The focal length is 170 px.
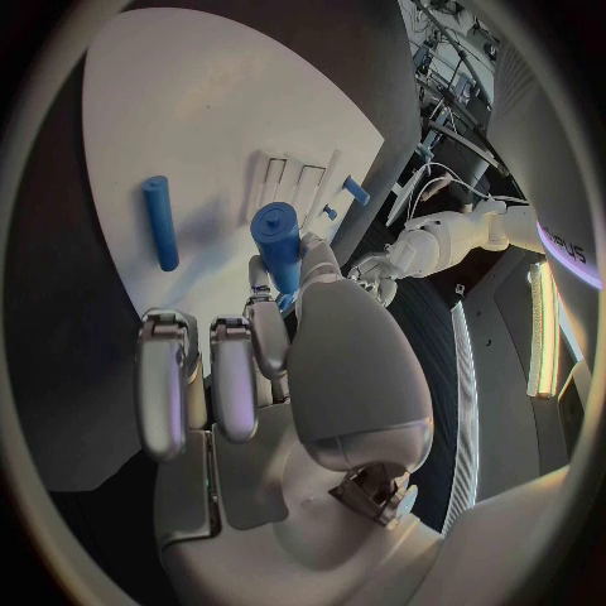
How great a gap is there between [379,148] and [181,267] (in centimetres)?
35.4

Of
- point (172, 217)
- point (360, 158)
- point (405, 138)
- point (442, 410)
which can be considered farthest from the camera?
point (442, 410)

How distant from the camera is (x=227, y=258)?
161mm

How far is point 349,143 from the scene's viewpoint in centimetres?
18.1

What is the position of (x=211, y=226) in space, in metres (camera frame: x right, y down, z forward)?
(-0.070, -0.049, 0.122)

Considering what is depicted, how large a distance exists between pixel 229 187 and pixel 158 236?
0.059 meters

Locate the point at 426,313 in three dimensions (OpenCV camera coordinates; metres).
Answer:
(1.605, 0.113, 1.797)

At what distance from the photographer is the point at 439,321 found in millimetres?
1968

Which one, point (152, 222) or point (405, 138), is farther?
point (405, 138)

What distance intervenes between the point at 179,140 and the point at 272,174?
0.234 ft

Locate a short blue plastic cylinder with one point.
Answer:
[278,241]

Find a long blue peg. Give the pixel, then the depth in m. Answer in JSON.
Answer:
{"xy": [160, 224], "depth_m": 0.075}

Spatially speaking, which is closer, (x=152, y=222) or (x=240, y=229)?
(x=152, y=222)

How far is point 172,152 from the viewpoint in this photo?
6.4 centimetres

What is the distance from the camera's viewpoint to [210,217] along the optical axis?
115 mm

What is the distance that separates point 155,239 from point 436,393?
1.956 metres

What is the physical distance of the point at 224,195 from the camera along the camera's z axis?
0.368 ft

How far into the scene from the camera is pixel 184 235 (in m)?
0.106

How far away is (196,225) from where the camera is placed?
109 mm
